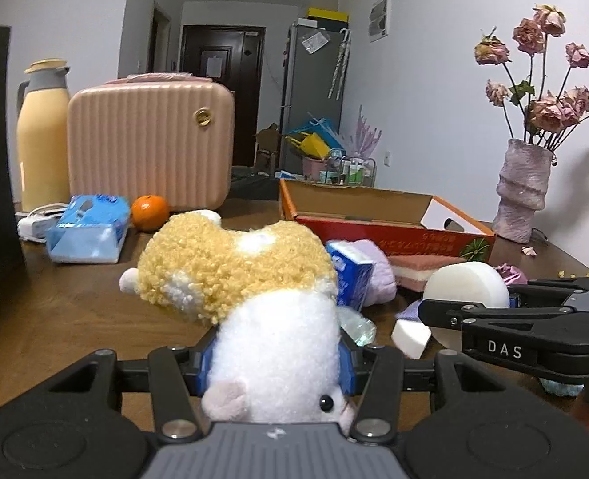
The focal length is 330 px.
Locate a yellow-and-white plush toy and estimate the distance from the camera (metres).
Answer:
(244,274), 0.134 metres

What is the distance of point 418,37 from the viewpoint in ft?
4.96

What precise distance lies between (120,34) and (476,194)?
271.0 centimetres

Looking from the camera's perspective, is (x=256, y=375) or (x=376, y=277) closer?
(x=256, y=375)

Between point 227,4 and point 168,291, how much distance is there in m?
5.02

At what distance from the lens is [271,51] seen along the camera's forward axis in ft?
13.83

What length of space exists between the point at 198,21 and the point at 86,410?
5.08 meters

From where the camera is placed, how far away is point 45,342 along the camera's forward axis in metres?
0.23

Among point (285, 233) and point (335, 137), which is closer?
point (285, 233)

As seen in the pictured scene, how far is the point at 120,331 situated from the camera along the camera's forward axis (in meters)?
0.27

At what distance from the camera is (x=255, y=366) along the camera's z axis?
10.1 cm

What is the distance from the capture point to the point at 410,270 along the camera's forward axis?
35.3 centimetres

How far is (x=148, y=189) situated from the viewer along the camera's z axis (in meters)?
0.53

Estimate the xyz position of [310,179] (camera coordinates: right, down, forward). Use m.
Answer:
(0.141, -0.527, 2.906)

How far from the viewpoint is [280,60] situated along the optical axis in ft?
14.11

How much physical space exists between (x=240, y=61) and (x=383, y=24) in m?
2.89

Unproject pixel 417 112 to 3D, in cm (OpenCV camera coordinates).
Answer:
(66.6, -68.4, 161.7)

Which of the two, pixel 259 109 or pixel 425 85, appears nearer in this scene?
pixel 425 85
